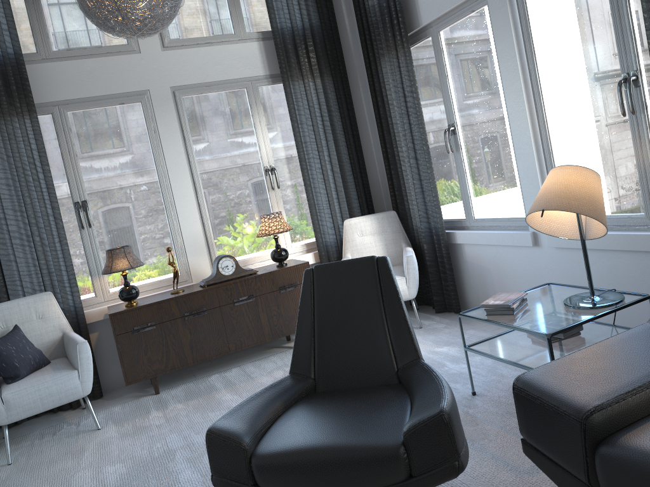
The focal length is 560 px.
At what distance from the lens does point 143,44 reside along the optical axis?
13.6 feet

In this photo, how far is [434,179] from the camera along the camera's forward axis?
4058 mm

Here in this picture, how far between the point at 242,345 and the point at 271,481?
219 cm

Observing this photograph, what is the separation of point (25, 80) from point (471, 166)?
10.0 feet

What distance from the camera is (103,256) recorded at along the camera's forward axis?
13.3 ft

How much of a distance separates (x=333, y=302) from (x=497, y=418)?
0.89 metres

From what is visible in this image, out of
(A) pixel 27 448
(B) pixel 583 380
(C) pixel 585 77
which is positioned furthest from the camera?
(A) pixel 27 448

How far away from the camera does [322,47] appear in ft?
15.1

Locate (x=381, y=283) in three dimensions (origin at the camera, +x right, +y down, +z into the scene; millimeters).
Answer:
(228, 252, 2282)

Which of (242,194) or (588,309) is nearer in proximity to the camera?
(588,309)

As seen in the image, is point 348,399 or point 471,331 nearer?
point 348,399

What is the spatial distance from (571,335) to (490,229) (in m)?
1.35

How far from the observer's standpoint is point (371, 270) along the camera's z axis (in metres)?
2.31

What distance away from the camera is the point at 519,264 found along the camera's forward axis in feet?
11.7

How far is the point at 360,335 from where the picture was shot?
225 cm

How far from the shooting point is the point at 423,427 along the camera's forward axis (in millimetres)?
1635

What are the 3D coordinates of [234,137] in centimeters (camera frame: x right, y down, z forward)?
(-71, -65, 443)

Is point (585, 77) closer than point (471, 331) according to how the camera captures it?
Yes

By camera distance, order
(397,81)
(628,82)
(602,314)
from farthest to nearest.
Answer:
(397,81), (628,82), (602,314)

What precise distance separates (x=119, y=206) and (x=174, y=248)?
0.51 m

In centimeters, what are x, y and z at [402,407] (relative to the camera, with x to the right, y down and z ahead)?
(26, 63, 190)

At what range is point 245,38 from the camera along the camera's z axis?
4.45 meters

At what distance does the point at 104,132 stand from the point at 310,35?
1764 millimetres
